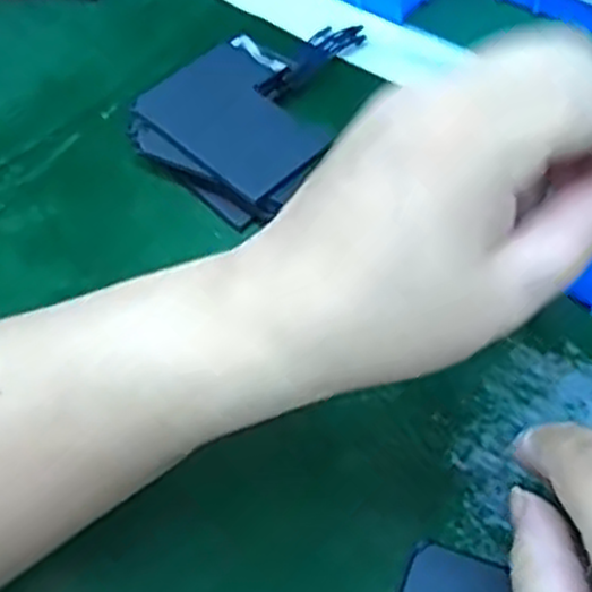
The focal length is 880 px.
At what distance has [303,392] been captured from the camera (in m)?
0.226

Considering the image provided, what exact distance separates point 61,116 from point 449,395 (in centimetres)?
24.2

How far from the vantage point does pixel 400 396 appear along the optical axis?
0.339 metres

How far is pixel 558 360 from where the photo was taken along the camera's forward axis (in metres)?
0.342

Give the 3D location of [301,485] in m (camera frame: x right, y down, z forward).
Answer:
(0.003, 0.067, 0.327)

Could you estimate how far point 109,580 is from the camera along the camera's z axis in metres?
0.319

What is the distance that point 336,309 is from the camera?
0.211m

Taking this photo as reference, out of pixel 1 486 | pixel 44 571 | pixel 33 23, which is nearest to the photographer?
pixel 1 486

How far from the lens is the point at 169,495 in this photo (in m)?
0.331

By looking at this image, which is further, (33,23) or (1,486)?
(33,23)

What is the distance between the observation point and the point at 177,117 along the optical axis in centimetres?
42.9

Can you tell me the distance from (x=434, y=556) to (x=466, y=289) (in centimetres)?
13.0

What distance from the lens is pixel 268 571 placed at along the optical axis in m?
0.313

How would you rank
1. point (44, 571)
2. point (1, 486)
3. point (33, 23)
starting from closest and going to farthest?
1. point (1, 486)
2. point (44, 571)
3. point (33, 23)

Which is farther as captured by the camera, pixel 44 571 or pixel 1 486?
pixel 44 571

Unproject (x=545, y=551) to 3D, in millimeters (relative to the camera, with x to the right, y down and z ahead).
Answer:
(67, 68, 237)

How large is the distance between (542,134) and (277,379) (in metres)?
0.088

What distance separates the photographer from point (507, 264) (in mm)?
210

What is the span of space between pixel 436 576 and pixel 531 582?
0.071 meters

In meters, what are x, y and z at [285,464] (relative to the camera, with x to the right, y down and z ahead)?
(-0.003, 0.061, 0.332)

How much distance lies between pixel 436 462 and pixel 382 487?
0.022m

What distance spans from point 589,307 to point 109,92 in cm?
26.1
